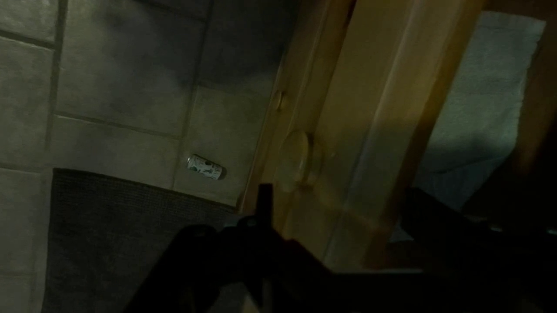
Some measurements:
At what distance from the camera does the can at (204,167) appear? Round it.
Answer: 0.91 m
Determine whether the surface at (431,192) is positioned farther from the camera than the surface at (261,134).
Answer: No
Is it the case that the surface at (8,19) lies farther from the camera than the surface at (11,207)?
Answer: No
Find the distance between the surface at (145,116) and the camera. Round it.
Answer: 0.84 m
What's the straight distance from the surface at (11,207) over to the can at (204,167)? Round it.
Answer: 0.50 m
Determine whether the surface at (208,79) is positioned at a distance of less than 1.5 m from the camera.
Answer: Yes
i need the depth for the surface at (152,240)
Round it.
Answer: 0.95 m
